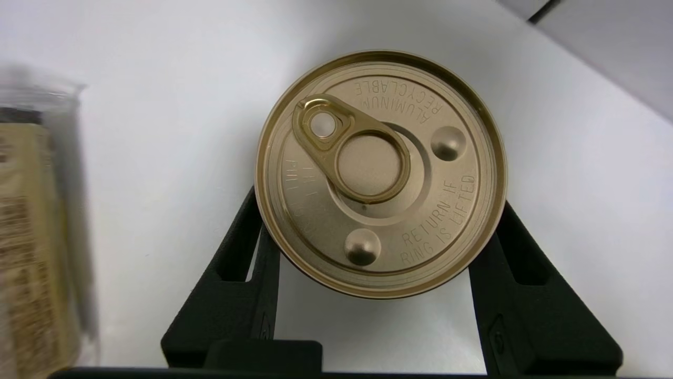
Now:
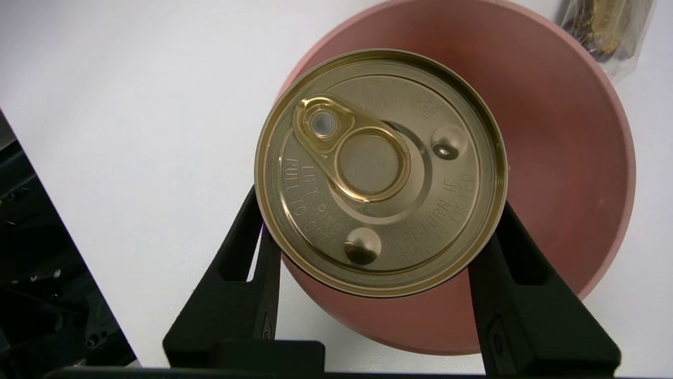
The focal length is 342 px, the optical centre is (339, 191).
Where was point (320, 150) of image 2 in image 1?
moved
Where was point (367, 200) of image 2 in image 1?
moved
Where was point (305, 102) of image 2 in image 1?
moved
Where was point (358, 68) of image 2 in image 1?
moved
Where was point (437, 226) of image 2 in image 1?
moved
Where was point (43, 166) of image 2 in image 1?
out of view
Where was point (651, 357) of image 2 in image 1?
out of view
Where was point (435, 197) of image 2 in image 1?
moved
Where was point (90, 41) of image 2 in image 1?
out of view
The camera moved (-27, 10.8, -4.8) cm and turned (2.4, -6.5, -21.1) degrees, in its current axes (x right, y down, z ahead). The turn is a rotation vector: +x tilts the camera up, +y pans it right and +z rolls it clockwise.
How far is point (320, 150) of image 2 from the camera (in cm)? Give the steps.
In image 1: it moved, so can't triangulate
Depth by eye ≈ 9.6 cm
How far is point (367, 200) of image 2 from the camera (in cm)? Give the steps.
In image 1: it moved, so can't triangulate
Depth by eye ≈ 9.3 cm
